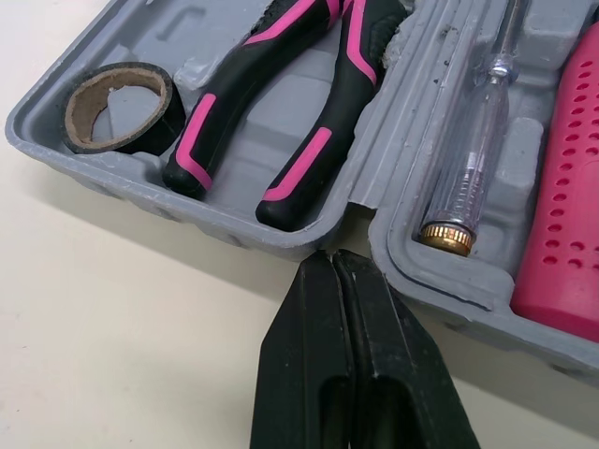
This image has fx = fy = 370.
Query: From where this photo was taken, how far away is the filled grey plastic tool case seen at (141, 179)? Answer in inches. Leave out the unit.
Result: 4.2
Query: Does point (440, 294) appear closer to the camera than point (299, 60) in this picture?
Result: Yes
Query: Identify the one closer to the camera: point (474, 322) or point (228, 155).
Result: point (474, 322)
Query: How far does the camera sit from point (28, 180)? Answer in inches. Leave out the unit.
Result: 5.4
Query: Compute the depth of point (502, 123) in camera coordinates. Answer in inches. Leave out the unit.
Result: 4.3
